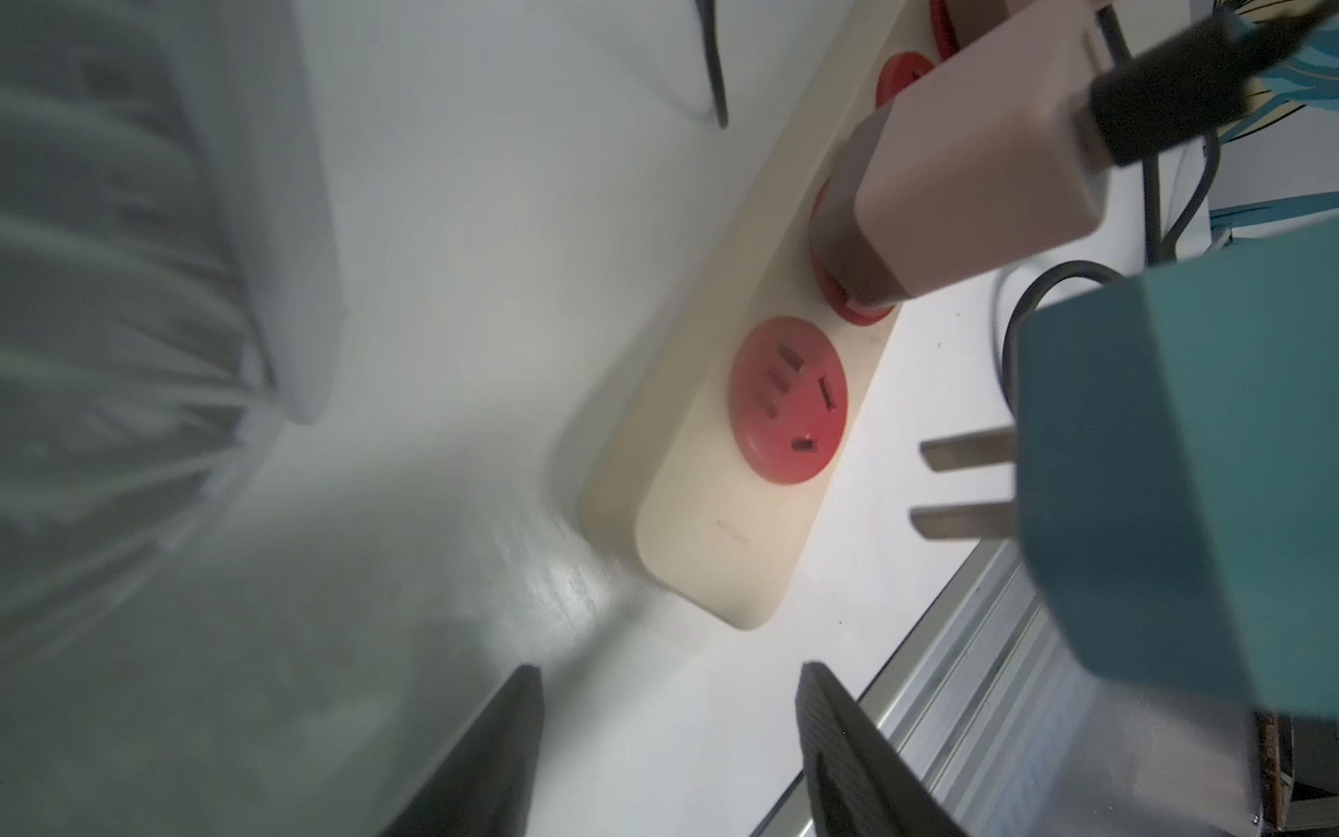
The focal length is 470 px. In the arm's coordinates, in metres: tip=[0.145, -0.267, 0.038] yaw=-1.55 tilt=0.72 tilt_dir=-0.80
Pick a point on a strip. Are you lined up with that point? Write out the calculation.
Strip: at (709, 537)
Spot straight below the gripper: (609, 629)
Offset right in the picture ≈ 0.011 m
Offset up in the picture ≈ 0.026 m
Picture right, in the arm's axes = (cos(yaw), sin(yaw)) = (cos(-1.55), sin(-1.55)) = (0.021, -1.000)
Picture up, in the arm's axes = (-sin(yaw), cos(yaw)) = (1.000, 0.021)
Move = offset right × picture right + offset up × picture up = 0.011 × (0.021, -1.000) + 0.026 × (1.000, 0.021) = (0.026, -0.010) m
Goal = tip + move = (0.145, -0.267) + (0.026, -0.010) = (0.171, -0.277) m
Distance to move = √(0.026² + (-0.010)²) = 0.028 m
Lined up (within 0.02 m)? 0.028 ≥ 0.02, so no
